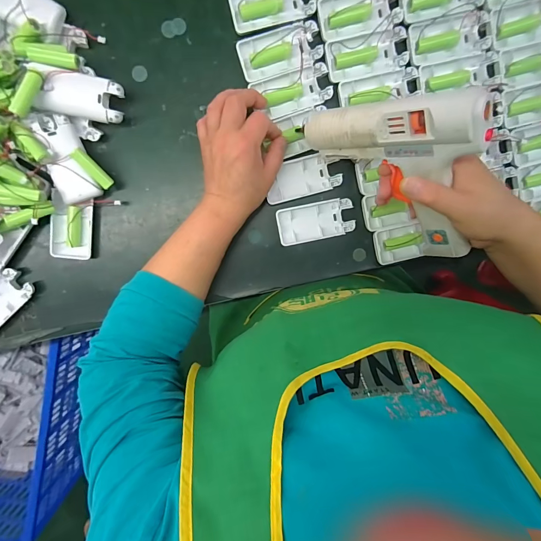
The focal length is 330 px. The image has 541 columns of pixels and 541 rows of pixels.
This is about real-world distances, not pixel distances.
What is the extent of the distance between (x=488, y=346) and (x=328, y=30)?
1.241 feet

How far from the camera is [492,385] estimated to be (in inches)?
9.48

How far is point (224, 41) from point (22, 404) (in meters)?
1.309

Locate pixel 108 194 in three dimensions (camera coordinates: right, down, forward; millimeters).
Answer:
(-204, -96, 412)

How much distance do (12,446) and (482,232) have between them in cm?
147.9

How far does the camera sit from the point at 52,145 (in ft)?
1.184

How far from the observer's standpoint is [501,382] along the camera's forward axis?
0.241 metres

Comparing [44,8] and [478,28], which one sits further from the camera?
[478,28]

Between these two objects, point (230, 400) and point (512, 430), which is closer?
point (512, 430)

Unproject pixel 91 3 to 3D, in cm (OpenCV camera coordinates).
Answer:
(-20.4, -30.6, 37.5)

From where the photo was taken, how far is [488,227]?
291 millimetres

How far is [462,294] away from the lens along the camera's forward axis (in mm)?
1112

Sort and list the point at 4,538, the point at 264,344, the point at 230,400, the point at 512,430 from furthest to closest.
the point at 4,538, the point at 264,344, the point at 230,400, the point at 512,430

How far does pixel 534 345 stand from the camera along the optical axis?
25.6cm

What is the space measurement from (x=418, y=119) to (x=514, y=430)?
0.244 metres

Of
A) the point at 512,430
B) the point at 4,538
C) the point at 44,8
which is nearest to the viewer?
the point at 512,430

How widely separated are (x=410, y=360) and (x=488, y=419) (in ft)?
0.212

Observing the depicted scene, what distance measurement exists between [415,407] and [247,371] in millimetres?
138

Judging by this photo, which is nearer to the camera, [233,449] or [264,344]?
[233,449]

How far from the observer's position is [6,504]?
3.274ft

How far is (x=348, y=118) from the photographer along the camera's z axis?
1.031 feet

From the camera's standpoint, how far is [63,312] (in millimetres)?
429

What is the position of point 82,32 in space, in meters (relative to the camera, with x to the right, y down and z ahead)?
(-0.212, -0.268, 0.369)
